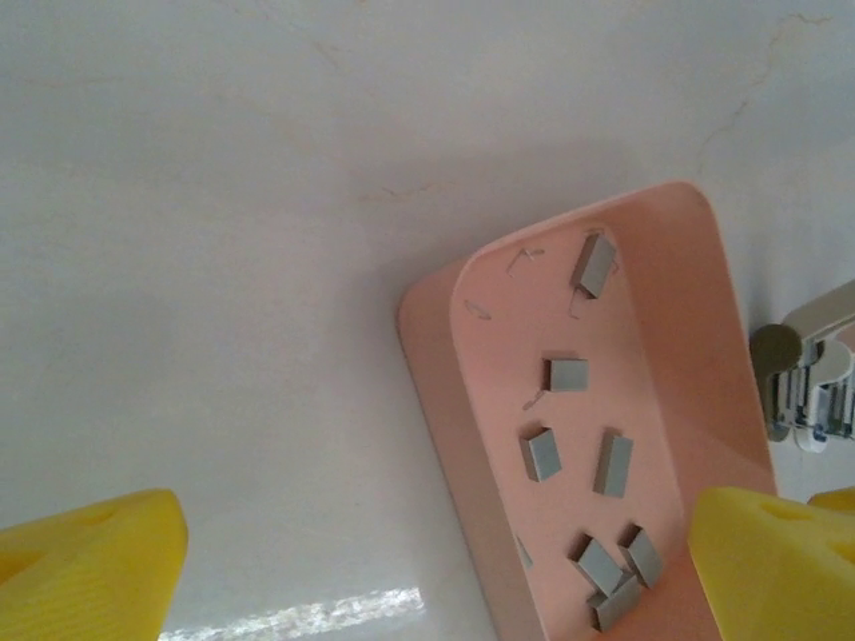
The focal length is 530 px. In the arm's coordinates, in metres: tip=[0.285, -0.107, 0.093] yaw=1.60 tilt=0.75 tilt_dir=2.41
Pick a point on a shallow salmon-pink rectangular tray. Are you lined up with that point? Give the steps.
Shallow salmon-pink rectangular tray: at (660, 339)
Spot straight below the gripper: (298, 450)
Gap right in the picture ≈ 0.162 m
Gap up in the picture ≈ 0.034 m
Picture right, in the arm's axes = (cos(yaw), sin(yaw)) = (cos(1.60), sin(1.60)) = (-0.029, 1.000)
Picture up, in the arm's axes = (-sin(yaw), cos(yaw)) = (-1.000, -0.029)
Move = gap right × picture right + gap up × picture up = 0.162 × (-0.029, 1.000) + 0.034 × (-1.000, -0.029) = (-0.039, 0.161) m
New position = tip + move = (0.285, -0.107) + (-0.039, 0.161) = (0.246, 0.054) m
Length of the move = √((-0.039)² + 0.161²) = 0.166 m
Lined up (within 0.02 m)? 0.166 ≥ 0.02, so no
